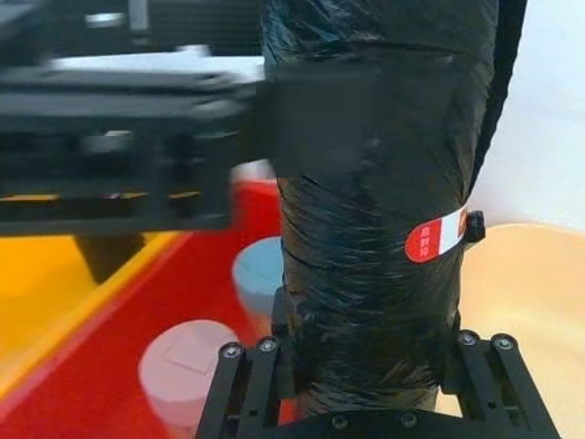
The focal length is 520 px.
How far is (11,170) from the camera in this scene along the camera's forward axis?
0.072 meters

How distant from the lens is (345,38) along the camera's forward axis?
0.086 metres

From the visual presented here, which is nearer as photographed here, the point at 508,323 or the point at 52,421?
the point at 52,421

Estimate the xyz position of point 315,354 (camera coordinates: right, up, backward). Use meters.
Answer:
(0.006, -0.036, -0.139)

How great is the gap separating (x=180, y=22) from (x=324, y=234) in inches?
2.44

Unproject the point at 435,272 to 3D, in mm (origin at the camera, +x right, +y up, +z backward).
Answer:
(34, -13, -121)

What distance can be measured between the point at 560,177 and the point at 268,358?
0.817 feet

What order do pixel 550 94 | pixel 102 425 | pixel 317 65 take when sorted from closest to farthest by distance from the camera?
pixel 317 65, pixel 550 94, pixel 102 425

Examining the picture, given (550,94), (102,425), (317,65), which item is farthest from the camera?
(102,425)

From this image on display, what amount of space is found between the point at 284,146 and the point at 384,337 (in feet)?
0.198

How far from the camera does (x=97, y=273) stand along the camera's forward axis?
413 mm

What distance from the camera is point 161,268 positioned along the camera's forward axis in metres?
0.348

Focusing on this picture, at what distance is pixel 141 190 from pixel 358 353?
3.01 inches

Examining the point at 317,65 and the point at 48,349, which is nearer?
the point at 317,65

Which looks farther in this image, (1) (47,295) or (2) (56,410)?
(1) (47,295)

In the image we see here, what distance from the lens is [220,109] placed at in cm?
8.6

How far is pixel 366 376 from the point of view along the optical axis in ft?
0.444

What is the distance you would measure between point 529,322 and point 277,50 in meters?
0.316

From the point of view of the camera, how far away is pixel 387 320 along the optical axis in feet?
0.410

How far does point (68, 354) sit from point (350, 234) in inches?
9.57

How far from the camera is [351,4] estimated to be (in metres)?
0.082

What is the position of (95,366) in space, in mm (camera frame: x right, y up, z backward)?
(-114, -85, -316)

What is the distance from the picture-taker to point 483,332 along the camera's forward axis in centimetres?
34.0
